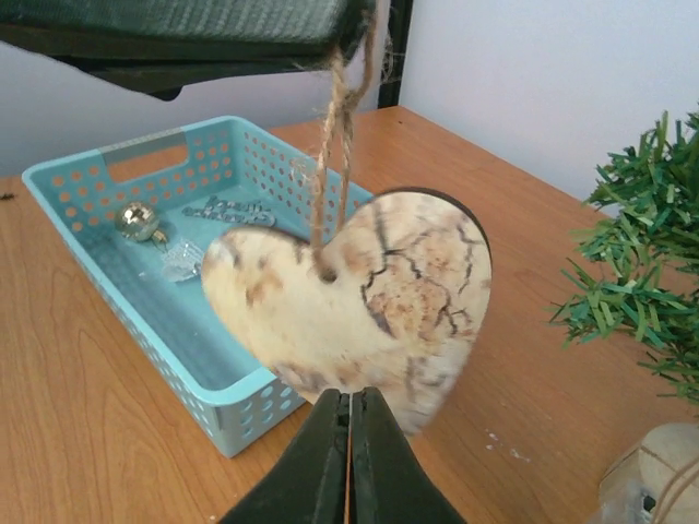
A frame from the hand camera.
Find the real distance, not the image one, between the point at 393,168 and the point at 608,83. No need to be exact. Tell me briefly. approx 11 inches
Estimate the camera's range to the point at 70,127. No need to be exact. Tell me briefly. Its depth is about 21 inches.
Along the viewing direction, how far away is the point at 150,323? No need to be exact. Tell me briefly. 13 inches, roughly.
How far apart, point to point, are the point at 150,323 and the point at 360,445? No need to be exact. Tell me briefly. Best guess: 12 inches.
Could you estimate how far the point at 390,133 is from the camera? No need to be exact. Tell me briefly. About 27 inches.
